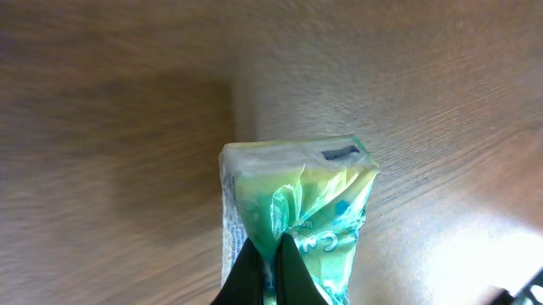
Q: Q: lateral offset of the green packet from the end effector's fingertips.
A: right 8 mm
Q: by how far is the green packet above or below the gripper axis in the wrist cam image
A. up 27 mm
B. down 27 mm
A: A.
